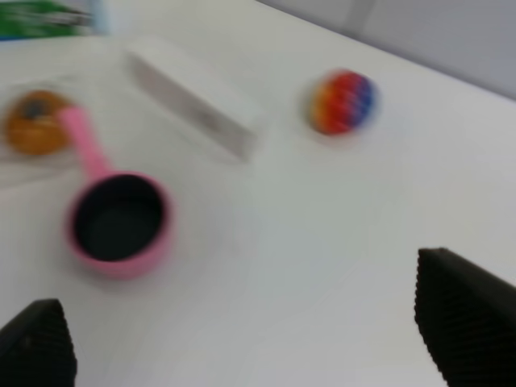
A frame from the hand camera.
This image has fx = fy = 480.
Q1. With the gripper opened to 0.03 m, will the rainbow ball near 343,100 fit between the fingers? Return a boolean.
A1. False

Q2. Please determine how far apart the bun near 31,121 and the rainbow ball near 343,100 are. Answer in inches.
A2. 11.3 in

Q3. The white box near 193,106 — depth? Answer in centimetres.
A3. 45.9 cm

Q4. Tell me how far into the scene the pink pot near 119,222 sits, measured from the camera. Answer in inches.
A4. 16.9 in

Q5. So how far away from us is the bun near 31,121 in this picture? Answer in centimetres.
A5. 43.8 cm

